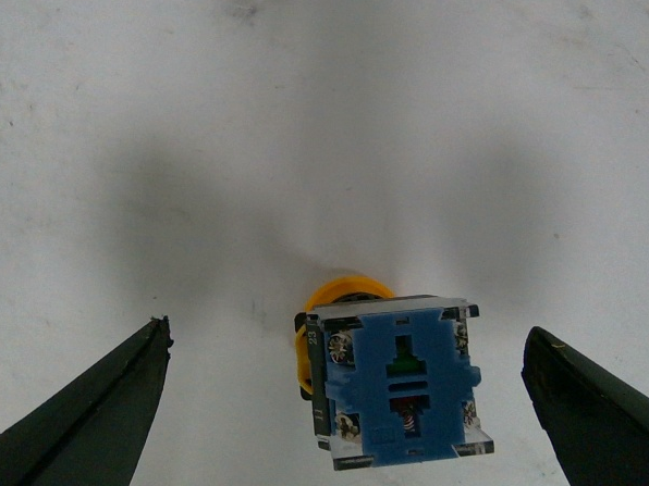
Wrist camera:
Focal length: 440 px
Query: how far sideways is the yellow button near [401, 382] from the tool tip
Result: Right: 1 cm.
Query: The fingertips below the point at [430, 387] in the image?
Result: No.
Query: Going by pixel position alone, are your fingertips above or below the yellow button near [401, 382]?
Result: Above.
